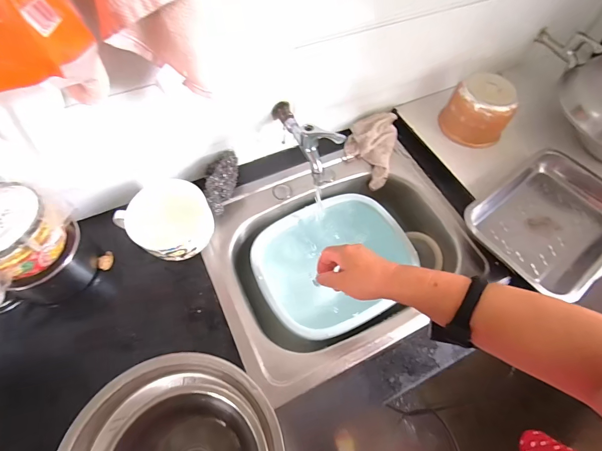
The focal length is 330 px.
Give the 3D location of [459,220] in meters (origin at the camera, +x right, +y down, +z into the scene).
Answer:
(0.307, -0.010, 0.647)

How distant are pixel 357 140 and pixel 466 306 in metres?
0.460

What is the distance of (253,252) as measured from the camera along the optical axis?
2.055ft

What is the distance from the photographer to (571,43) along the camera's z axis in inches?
30.86

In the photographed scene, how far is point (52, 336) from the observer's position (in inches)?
24.11

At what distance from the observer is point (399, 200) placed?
758 mm

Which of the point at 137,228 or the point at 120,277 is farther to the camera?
the point at 120,277

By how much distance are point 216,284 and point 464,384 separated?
47.96 inches

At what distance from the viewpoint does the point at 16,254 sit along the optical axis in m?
0.421

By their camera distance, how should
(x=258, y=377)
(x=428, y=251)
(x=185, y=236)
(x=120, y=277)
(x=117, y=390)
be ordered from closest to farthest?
(x=117, y=390) → (x=258, y=377) → (x=185, y=236) → (x=120, y=277) → (x=428, y=251)

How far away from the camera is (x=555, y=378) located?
0.319 m

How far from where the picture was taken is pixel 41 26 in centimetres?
27.0

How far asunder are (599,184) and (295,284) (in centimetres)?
64.0

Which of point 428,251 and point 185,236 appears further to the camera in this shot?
point 428,251

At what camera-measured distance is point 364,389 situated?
49.5 cm

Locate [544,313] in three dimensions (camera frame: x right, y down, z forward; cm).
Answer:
(23.4, 8.5, 32.1)

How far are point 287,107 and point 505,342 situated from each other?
49.1 centimetres

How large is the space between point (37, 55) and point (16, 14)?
0.029 meters

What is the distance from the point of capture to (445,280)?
1.201 ft

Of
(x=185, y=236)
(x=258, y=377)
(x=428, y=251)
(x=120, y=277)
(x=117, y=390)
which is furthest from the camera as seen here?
(x=428, y=251)

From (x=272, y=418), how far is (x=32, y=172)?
0.508 m

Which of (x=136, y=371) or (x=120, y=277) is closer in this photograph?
(x=136, y=371)

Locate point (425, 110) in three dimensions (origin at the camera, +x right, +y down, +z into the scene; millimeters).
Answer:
(331, -306, 886)
